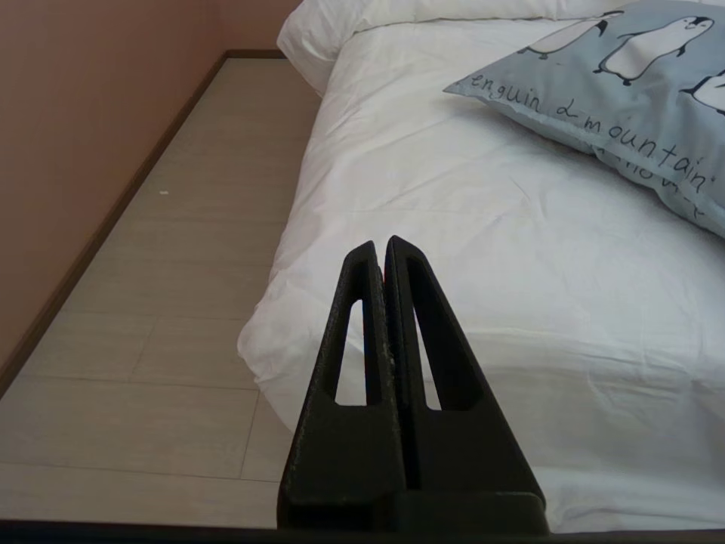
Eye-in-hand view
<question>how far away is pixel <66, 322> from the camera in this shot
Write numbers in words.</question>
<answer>one hundred eighteen centimetres</answer>
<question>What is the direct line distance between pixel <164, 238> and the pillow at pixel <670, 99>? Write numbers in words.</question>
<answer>one hundred twenty-nine centimetres</answer>
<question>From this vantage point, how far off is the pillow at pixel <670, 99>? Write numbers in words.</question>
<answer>fifty-two centimetres</answer>
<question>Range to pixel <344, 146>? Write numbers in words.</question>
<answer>sixty-seven centimetres</answer>
